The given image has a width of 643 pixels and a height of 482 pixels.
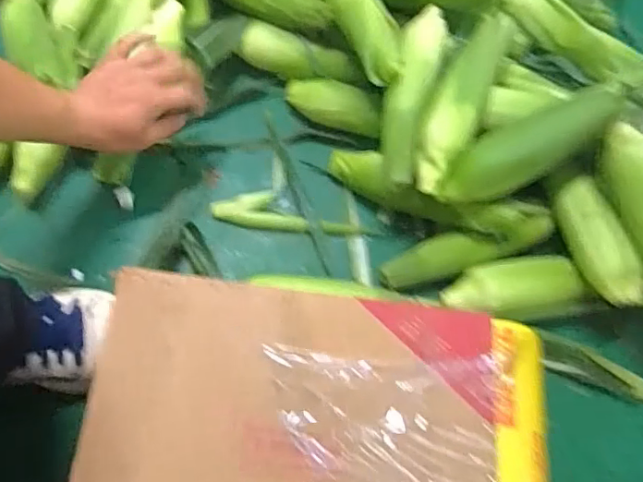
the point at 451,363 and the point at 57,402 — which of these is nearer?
the point at 451,363

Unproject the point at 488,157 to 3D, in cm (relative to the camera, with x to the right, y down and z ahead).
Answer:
(16.9, -8.6, 55.9)

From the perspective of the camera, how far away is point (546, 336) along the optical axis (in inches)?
24.63

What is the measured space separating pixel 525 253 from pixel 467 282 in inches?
3.42

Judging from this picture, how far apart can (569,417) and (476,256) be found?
0.652 ft

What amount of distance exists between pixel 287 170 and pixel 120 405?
1.246 feet

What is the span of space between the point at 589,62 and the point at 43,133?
62.8cm

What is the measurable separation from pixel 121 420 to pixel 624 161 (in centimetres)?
52.7

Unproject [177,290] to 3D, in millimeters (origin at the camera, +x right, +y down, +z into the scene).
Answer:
(-112, 38, 404)

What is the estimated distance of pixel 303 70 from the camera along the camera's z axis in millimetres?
695

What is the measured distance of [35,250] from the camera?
611 millimetres

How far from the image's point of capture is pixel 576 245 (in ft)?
1.971

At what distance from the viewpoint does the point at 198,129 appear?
0.683 m

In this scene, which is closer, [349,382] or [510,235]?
[349,382]

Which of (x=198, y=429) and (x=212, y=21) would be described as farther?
(x=212, y=21)

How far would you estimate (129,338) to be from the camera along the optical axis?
388mm

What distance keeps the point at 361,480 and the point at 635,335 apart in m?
0.409

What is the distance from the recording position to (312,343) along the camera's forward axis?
1.324ft

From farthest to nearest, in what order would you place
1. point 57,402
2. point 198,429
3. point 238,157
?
point 238,157 > point 57,402 > point 198,429

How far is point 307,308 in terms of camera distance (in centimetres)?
41.4

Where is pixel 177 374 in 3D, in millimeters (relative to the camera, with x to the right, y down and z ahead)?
(-107, 99, 385)

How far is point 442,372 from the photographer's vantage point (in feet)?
1.327

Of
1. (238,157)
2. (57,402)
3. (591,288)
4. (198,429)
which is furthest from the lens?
(238,157)
